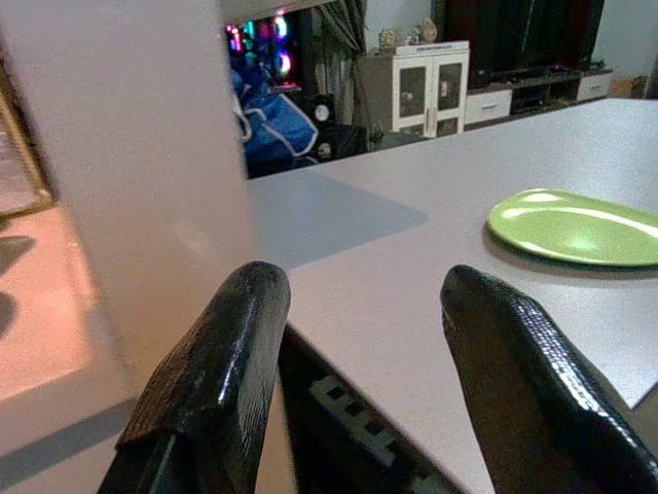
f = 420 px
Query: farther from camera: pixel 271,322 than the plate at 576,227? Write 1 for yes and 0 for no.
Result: 0
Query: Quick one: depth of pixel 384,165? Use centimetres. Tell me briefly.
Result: The depth is 85.5 cm.
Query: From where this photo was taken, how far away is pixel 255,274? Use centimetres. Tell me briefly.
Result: The depth is 8.7 cm.
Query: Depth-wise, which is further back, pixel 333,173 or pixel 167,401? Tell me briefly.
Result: It's pixel 333,173.
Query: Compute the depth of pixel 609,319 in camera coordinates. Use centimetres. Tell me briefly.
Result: Close to 35.7 cm.
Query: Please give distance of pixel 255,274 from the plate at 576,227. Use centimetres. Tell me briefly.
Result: Estimated: 53.1 cm.
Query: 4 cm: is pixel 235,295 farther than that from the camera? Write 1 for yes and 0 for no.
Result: 1
